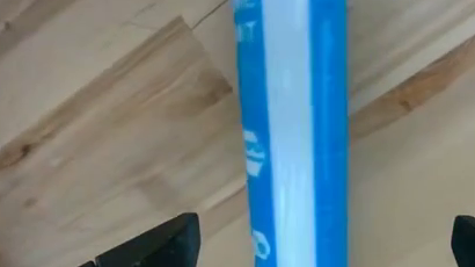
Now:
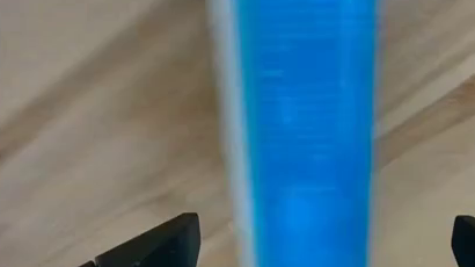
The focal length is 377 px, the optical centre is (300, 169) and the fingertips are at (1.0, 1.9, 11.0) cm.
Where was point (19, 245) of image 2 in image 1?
[43, 213]
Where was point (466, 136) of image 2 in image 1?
[386, 140]
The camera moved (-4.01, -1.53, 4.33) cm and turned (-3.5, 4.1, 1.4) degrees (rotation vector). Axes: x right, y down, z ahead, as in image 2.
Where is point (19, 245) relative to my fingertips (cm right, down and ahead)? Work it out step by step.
In image 1: (43, 213)
Lens distortion: small
With the camera's turn undone = (43, 213) rotated by (3.5, -4.1, -1.4) degrees = (4, 198)
Shift in y = 198 - 245 = -47 px
Pixels from centre = 198 - 169 = 29 px
Depth = (focal length * move down - pixels from centre * move ahead) / shift = (377 * (-1.53) - 29 * 4.33) / (-47) = (-576.81 - 125.57) / (-47) = -702.38 / (-47) = 14.9 cm
Right of the camera ≈ -11.3 cm
Down from the camera ≈ 3.1 cm
Offset = (right, down, depth) - fingertips = (-11.3, 3.1, 14.9) - (1.0, 1.9, 11.0) = (-12.3, 1.2, 3.9) cm
Is that point where the fingertips would close? no
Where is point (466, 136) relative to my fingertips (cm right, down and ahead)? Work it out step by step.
In image 1: (386, 140)
Lens distortion: small
With the camera's turn undone = (386, 140) rotated by (3.5, -4.1, -1.4) degrees = (357, 115)
Shift in x = 357 - 466 = -109 px
Pixels from centre = 357 - 300 = 57 px
Depth = (focal length * move right - pixels from centre * move ahead) / shift = (377 * (-4.01) - 57 * 4.33) / (-109) = (-1511.77 - 246.81) / (-109) = -1758.58 / (-109) = 16.1 cm
Right of the camera = (x - centre x) * depth / focal length = (466 - 300) * 16.1 / 377 = 7.1 cm
Down from the camera = (y - centre y) * depth / focal length = (136 - 169) * 16.1 / 377 = -1.4 cm
Offset = (right, down, depth) - fingertips = (7.1, -1.4, 16.1) - (1.0, 1.9, 11.0) = (6.1, -3.3, 5.1) cm
Is that point where the fingertips would close? no
